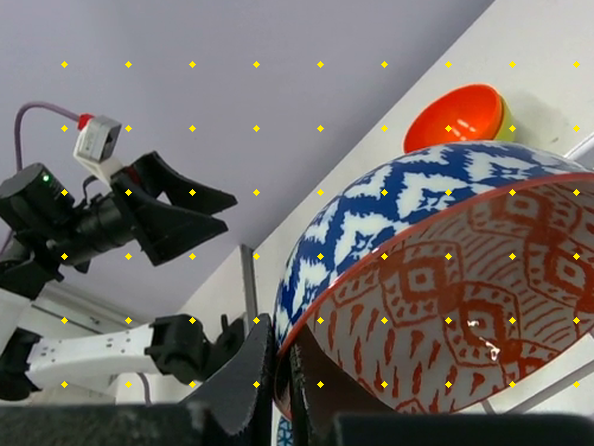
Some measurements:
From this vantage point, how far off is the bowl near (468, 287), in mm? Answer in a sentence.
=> The bowl near (468, 287) lies at roughly 181 mm from the camera.
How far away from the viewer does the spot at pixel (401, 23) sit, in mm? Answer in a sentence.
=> Looking through the camera, the spot at pixel (401, 23) is about 765 mm away.
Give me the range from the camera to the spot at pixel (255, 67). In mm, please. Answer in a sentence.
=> Seen from the camera, the spot at pixel (255, 67) lies at a depth of 771 mm.
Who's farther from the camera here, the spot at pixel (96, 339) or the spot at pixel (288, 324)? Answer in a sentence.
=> Between the spot at pixel (96, 339) and the spot at pixel (288, 324), the object deeper in the scene is the spot at pixel (96, 339).
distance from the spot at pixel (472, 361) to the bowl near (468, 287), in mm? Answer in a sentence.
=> The direct distance between the spot at pixel (472, 361) and the bowl near (468, 287) works out to 30 mm.
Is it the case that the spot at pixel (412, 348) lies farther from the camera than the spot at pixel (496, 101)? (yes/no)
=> No.
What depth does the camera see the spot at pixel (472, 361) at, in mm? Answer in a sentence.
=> From the lens, the spot at pixel (472, 361) is about 182 mm away.
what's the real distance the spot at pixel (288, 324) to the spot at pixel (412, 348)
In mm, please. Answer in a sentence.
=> The segment joining the spot at pixel (288, 324) and the spot at pixel (412, 348) has a length of 89 mm.
